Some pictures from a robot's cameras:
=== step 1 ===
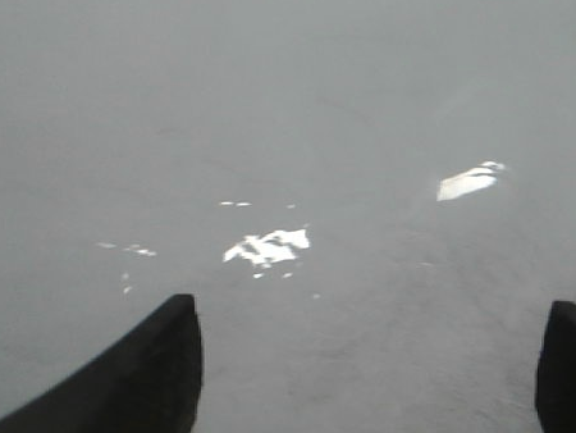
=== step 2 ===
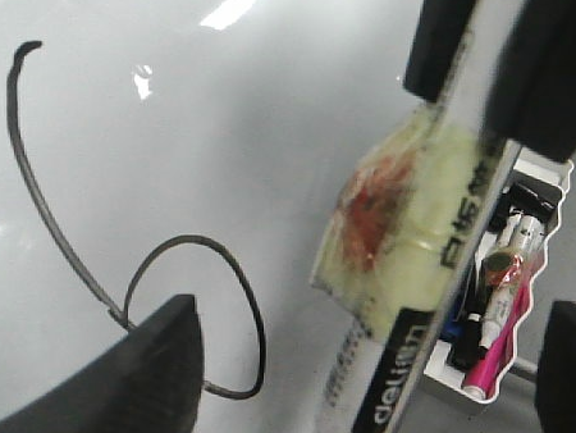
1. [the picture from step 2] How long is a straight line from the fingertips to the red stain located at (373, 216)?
2.4 centimetres.
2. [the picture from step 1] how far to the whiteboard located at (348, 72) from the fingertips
13.0 centimetres.
